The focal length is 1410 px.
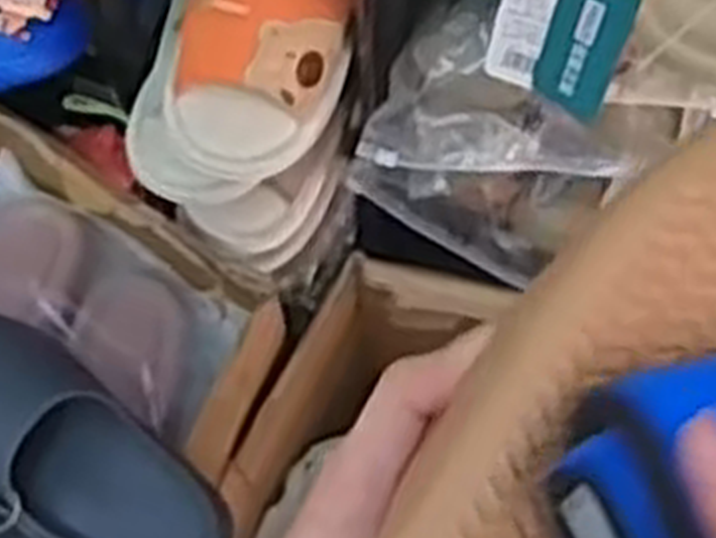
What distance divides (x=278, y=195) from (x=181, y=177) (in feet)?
0.243

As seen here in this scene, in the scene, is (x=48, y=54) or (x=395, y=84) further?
(x=48, y=54)

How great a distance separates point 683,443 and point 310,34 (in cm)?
61.2

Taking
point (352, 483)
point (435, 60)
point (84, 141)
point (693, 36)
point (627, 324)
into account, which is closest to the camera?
point (627, 324)

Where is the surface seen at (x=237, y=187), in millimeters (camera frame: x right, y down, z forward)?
(-85, -57, 993)

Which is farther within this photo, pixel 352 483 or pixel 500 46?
pixel 500 46

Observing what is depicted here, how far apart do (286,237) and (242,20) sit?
227 millimetres

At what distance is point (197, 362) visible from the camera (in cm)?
108.3

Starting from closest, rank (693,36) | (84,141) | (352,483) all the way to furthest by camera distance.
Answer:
(352,483)
(693,36)
(84,141)

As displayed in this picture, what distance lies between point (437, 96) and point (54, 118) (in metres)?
0.368

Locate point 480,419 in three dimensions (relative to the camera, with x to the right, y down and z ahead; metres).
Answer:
(0.030, 0.037, 0.348)

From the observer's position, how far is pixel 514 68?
2.713 feet

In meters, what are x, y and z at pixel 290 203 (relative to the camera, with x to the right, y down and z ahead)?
(-0.050, -0.048, 1.043)

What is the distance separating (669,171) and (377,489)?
11.8 cm

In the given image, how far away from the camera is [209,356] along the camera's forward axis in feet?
3.545

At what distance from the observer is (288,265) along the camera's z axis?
44.09 inches

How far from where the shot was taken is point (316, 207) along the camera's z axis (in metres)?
1.095

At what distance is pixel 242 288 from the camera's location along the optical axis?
101.2cm

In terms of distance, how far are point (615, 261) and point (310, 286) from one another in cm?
80.2

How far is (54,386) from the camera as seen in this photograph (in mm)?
941

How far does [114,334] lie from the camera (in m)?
1.099

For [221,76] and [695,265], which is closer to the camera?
[695,265]

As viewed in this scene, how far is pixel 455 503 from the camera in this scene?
347mm
